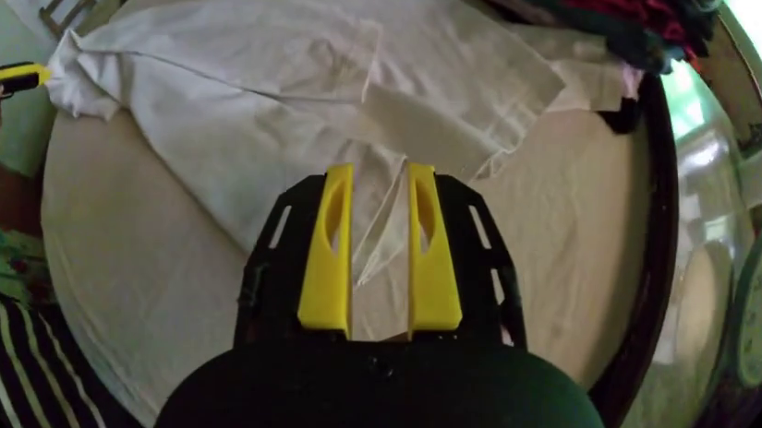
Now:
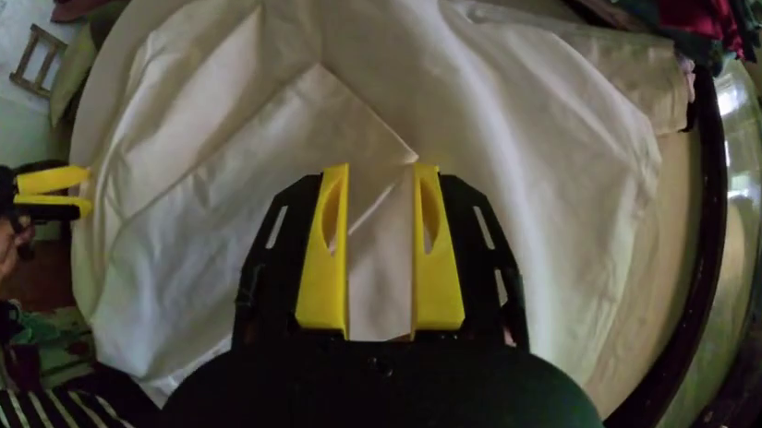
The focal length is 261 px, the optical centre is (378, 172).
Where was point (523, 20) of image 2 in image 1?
[446, 17]
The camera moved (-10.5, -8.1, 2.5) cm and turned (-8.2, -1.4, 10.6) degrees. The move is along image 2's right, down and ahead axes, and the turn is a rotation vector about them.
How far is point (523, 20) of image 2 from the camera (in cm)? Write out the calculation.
Same point in image 1: (446, 17)
Lens distortion: too large to triangulate
Estimated depth ≈ 22.7 cm
